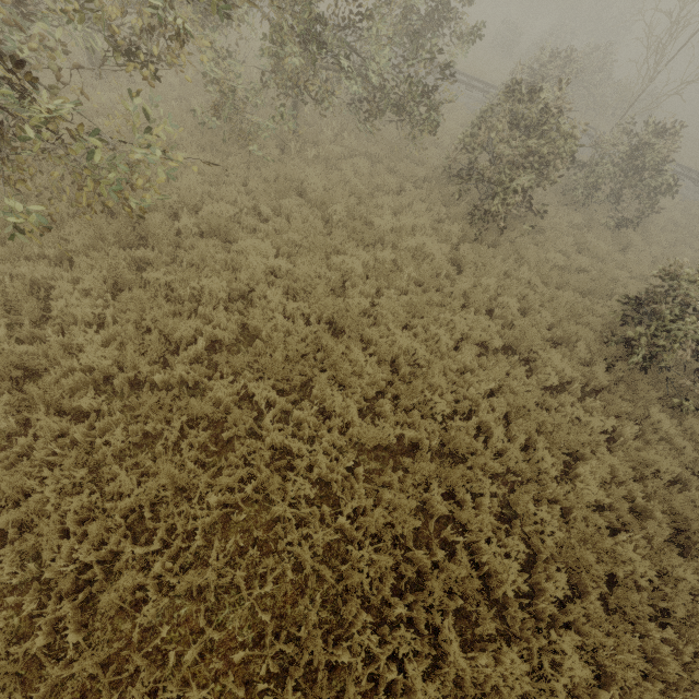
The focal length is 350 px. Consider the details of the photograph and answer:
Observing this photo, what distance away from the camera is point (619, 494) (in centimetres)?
650

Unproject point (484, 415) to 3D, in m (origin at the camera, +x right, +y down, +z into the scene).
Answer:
(2.63, 1.29, 6.80)

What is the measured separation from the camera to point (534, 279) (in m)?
9.62

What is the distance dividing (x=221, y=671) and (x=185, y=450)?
8.61ft

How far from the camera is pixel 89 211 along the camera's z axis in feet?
23.4

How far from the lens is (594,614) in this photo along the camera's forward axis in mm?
5219

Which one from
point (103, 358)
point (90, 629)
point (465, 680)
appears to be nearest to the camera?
point (90, 629)

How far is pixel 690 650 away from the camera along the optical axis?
5.19 m

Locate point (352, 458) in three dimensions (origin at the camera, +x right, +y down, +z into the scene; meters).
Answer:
(0.05, 1.82, 5.86)

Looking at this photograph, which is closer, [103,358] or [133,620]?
[133,620]

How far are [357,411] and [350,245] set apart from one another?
4386mm

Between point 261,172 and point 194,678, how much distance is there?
1002 centimetres

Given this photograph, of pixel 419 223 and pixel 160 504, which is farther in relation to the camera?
pixel 419 223

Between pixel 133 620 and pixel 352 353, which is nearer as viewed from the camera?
pixel 133 620

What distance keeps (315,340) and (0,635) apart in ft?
18.2

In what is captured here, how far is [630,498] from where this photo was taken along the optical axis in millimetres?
6805

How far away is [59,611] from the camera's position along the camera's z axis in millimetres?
3949

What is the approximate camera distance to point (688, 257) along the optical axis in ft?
43.7

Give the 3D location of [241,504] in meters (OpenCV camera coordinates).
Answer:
(-1.55, 2.22, 5.02)

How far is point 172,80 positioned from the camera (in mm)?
10750

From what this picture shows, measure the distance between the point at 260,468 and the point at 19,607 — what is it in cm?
292

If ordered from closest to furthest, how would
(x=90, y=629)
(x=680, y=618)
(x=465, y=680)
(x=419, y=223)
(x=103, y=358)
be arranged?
1. (x=90, y=629)
2. (x=465, y=680)
3. (x=103, y=358)
4. (x=680, y=618)
5. (x=419, y=223)

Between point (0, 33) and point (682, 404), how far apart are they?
16.8m
